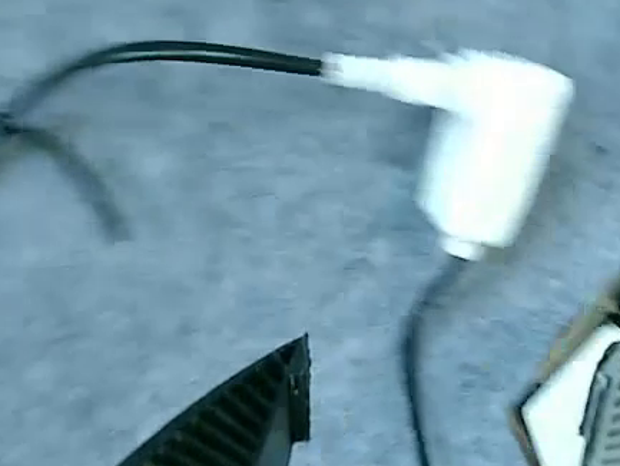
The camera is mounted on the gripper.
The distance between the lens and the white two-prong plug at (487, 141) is 18cm.
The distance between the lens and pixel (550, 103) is 17cm.
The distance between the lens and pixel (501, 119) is 17cm.
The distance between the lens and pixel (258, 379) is 12cm.
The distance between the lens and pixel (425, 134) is 19cm.
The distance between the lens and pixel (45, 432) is 24cm.
